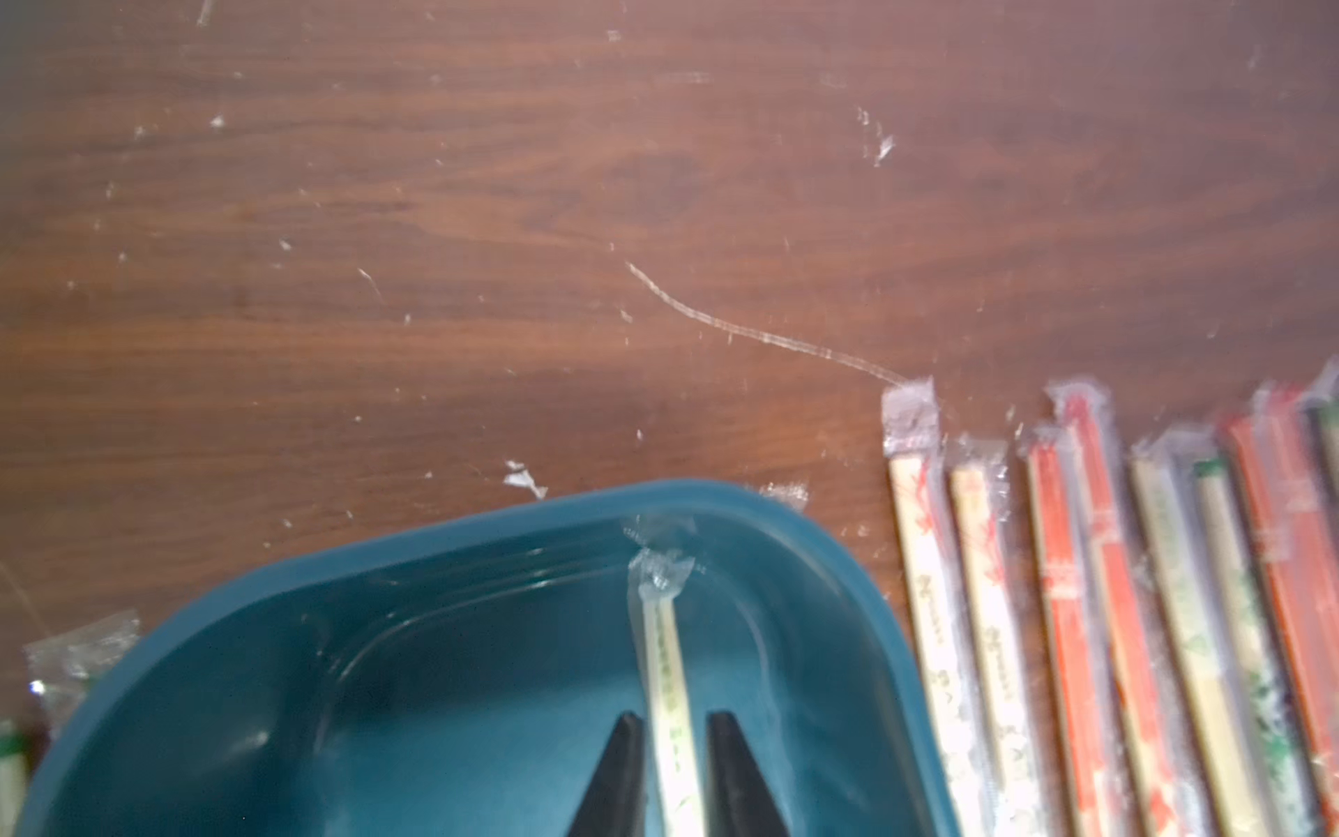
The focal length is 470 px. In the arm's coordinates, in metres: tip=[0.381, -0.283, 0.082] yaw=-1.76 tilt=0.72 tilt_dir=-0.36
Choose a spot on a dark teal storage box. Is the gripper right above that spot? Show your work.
Dark teal storage box: pixel (402, 684)
Going straight down, the gripper lands at: (644, 669)
Gap right in the picture: about -0.072 m
Gap up in the picture: about -0.003 m
Picture right, in the arm's axes = (cos(yaw), sin(yaw)) = (cos(-1.76), sin(-1.76)) = (-0.188, -0.982)
Picture up, in the arm's axes = (-sin(yaw), cos(yaw)) = (0.982, -0.188)
Move = gap right * picture right + gap up * picture up = -0.072 * (-0.188, -0.982) + (-0.003) * (0.982, -0.188) = (0.011, 0.071) m
New position = tip + move = (0.381, -0.283) + (0.011, 0.071) = (0.392, -0.212) m
Distance to move = sqrt(0.011^2 + 0.071^2) = 0.072 m
Lined up (within 0.02 m)? 0.072 >= 0.02, so no
